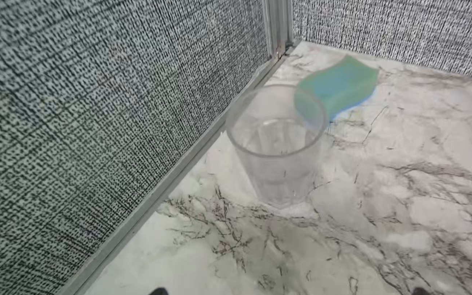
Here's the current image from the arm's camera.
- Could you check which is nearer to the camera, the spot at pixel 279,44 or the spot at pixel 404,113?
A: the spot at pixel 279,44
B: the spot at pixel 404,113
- B: the spot at pixel 404,113
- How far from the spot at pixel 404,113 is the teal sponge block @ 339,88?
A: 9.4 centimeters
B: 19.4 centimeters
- A: 9.4 centimeters
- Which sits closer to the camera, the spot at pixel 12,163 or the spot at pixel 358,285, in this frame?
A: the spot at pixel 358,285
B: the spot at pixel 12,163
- A: the spot at pixel 358,285
